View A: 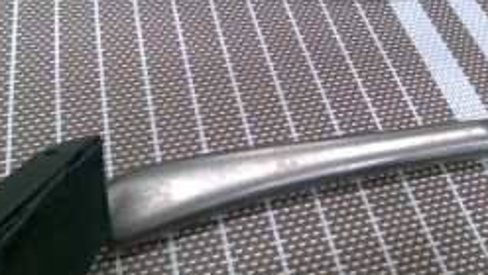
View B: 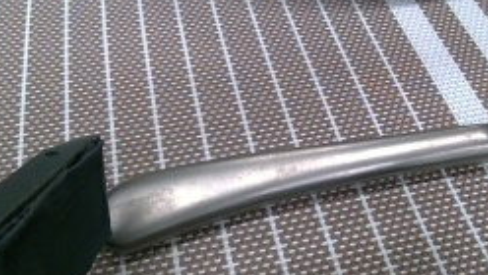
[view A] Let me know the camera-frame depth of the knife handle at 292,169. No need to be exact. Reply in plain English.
Approximately 110 millimetres.
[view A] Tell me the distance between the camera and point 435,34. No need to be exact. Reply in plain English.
144 millimetres.
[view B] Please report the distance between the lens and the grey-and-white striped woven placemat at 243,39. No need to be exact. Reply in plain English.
That's 144 millimetres.
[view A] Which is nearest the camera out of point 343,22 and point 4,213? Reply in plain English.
point 4,213
